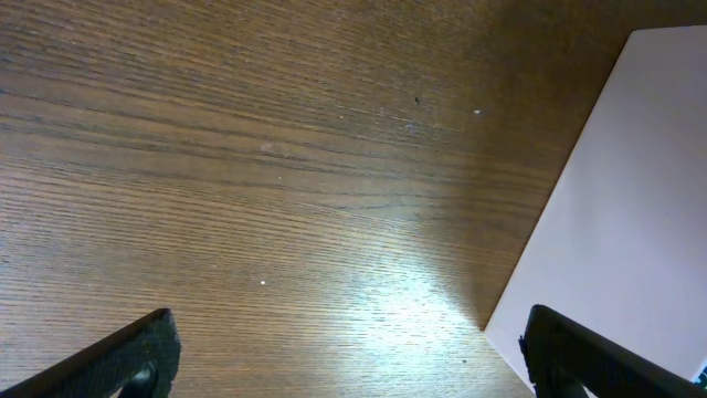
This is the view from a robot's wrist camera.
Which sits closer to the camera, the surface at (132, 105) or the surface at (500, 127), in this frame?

The surface at (132, 105)

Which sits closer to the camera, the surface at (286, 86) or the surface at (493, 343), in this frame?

The surface at (286, 86)

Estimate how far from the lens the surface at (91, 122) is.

About 5.1 inches

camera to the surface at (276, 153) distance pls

About 6.0 inches

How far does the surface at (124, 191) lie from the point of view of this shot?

About 5.6 inches

